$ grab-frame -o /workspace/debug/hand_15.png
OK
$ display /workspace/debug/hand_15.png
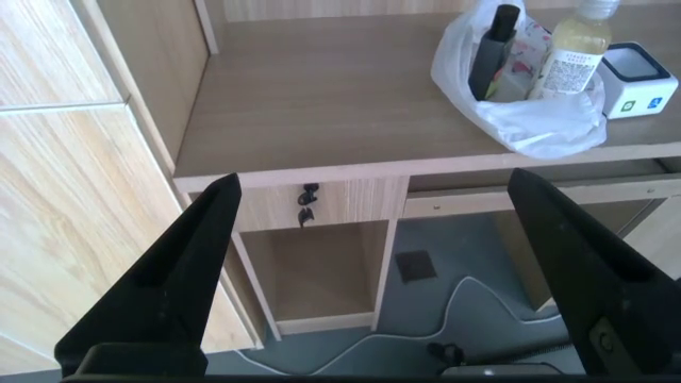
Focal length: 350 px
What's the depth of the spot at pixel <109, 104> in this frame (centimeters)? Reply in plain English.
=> The spot at pixel <109, 104> appears at a camera distance of 35.6 cm.
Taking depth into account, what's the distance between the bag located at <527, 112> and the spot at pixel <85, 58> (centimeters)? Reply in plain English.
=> The segment joining the bag located at <527, 112> and the spot at pixel <85, 58> has a length of 46.7 cm.
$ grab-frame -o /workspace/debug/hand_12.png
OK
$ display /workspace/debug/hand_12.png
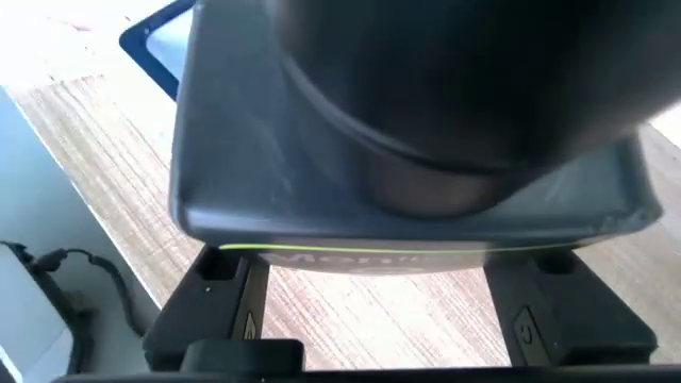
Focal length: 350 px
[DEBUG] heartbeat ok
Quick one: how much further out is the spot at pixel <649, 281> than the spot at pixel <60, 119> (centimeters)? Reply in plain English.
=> Seen from the camera, the spot at pixel <649, 281> lies further off than the spot at pixel <60, 119> by about 3.9 cm.
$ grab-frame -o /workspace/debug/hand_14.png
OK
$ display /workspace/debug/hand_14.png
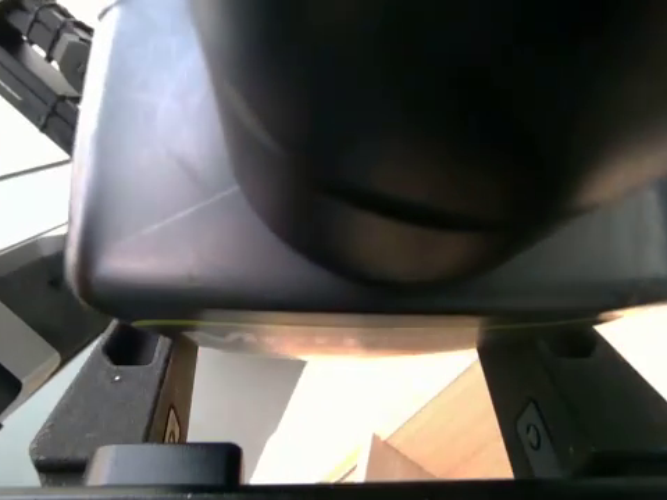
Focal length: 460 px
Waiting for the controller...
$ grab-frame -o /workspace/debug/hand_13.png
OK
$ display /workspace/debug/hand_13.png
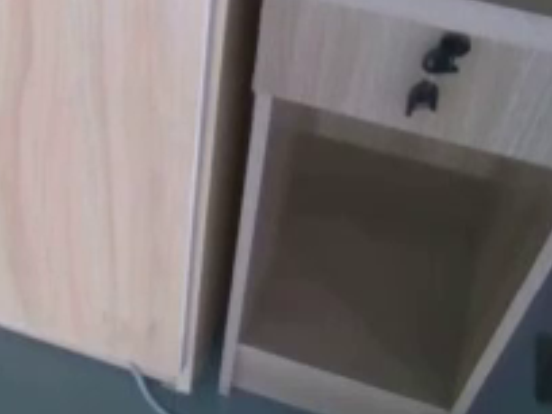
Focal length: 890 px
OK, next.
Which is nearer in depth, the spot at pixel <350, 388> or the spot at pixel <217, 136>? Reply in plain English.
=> The spot at pixel <350, 388> and the spot at pixel <217, 136> differ in depth, and the closer of them is the spot at pixel <217, 136>.
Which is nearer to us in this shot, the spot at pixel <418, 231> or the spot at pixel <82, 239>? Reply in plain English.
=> Out of the spot at pixel <418, 231> and the spot at pixel <82, 239>, closest to the camera is the spot at pixel <82, 239>.
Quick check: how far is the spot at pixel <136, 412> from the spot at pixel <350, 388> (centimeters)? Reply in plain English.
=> The distance from the spot at pixel <136, 412> to the spot at pixel <350, 388> is 26.8 cm.
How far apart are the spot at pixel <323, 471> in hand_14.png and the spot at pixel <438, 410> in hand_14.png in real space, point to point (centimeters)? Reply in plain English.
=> The Euclidean distance from the spot at pixel <323, 471> in hand_14.png to the spot at pixel <438, 410> in hand_14.png measures 25.4 cm.
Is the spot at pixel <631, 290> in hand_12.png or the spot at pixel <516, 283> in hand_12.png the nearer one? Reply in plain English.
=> Of the spot at pixel <631, 290> in hand_12.png and the spot at pixel <516, 283> in hand_12.png, the one in front from the camera's view is the spot at pixel <516, 283> in hand_12.png.
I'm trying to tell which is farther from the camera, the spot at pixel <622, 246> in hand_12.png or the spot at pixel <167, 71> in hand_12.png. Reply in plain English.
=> Between the spot at pixel <622, 246> in hand_12.png and the spot at pixel <167, 71> in hand_12.png, the greater distance from the camera belongs to the spot at pixel <622, 246> in hand_12.png.
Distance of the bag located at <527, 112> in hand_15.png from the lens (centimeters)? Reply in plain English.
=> From the lens, the bag located at <527, 112> in hand_15.png is about 41.1 cm away.
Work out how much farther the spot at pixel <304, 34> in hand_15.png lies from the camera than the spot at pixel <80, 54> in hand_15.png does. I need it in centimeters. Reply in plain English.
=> From the camera, the spot at pixel <304, 34> in hand_15.png is more distant than the spot at pixel <80, 54> in hand_15.png by 36.8 cm.
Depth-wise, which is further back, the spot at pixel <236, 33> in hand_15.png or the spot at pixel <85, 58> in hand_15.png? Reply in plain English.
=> As for the spot at pixel <236, 33> in hand_15.png and the spot at pixel <85, 58> in hand_15.png, the farther away is the spot at pixel <236, 33> in hand_15.png.
